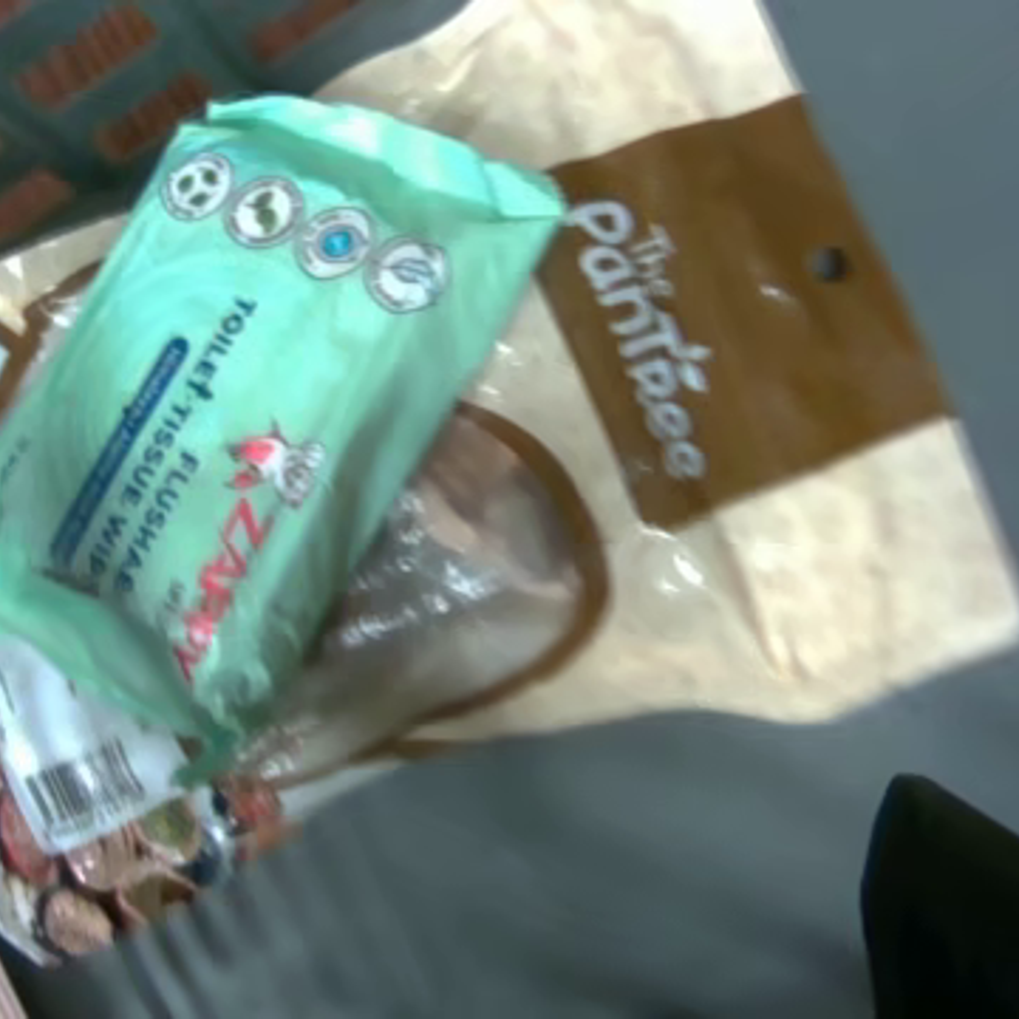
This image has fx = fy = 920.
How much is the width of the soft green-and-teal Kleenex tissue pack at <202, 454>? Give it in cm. approximately 6.6 cm
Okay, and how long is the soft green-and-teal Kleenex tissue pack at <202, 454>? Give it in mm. approximately 120 mm
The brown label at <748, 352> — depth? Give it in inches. approximately 6.7 in
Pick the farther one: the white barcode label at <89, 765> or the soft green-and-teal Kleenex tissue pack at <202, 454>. the white barcode label
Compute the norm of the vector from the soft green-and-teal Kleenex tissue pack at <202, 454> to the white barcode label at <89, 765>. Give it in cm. approximately 7.6 cm
